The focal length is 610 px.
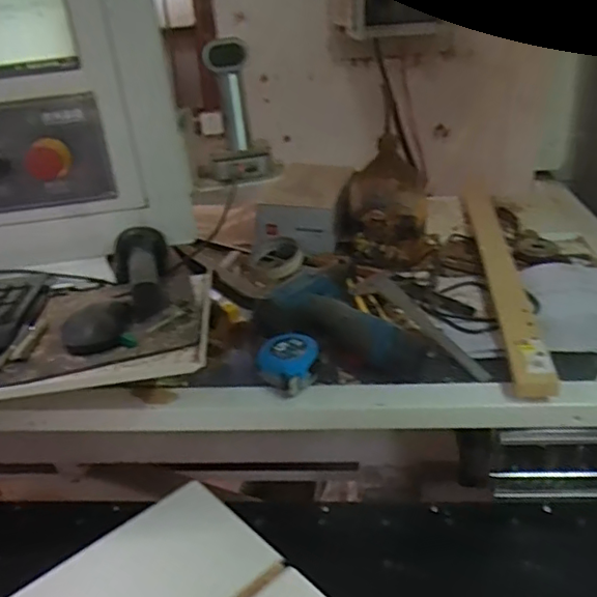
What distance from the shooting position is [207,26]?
2233mm

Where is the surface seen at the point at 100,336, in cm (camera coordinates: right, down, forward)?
(-19.9, 3.8, 60.9)

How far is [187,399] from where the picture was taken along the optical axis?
26.79 inches

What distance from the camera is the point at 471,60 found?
92.12 inches

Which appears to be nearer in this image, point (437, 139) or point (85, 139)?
point (85, 139)

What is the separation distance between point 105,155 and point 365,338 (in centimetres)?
37.0

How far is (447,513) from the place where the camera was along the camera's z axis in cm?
68.6

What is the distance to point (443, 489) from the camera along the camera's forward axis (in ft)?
3.171

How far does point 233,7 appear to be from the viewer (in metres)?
2.139

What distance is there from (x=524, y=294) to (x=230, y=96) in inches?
18.11

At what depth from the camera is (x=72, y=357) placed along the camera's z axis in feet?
1.959

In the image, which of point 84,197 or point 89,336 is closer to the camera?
point 89,336

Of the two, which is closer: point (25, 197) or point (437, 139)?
point (25, 197)

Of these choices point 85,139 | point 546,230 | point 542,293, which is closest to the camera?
point 85,139

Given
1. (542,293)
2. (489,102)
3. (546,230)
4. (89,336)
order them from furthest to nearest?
(489,102)
(546,230)
(542,293)
(89,336)

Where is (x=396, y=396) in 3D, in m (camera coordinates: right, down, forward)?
(0.107, 0.107, 0.665)

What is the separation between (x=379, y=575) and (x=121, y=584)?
0.271m

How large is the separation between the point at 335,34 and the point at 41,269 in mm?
1848

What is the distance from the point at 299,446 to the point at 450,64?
177.9 cm

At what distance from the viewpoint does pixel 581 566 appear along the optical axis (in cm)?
61.7

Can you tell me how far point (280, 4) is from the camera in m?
2.156

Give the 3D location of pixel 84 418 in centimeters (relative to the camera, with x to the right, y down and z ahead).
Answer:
(-24.1, 13.5, 68.4)

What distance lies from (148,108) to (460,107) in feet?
6.606
